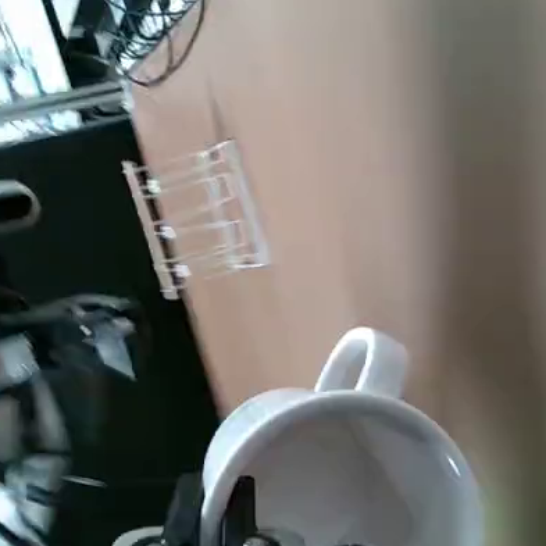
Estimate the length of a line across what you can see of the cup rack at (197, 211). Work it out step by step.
Physical span: about 26.6 cm
Edge pixels: (180, 157), (217, 275)
Span in the image = sqrt((217 - 180)^2 + (275 - 157)^2) = 124 px
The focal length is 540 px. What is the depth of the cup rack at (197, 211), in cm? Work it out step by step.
Distance from the camera = focal length * physical span / span in the image = 540 * 26.6 / 124 = 115.8 cm
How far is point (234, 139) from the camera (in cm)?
92.9
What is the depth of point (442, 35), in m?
0.506
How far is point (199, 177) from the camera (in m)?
1.099
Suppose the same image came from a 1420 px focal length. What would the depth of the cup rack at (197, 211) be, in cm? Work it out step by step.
Distance from the camera = focal length * physical span / span in the image = 1420 * 26.6 / 124 = 304.6 cm
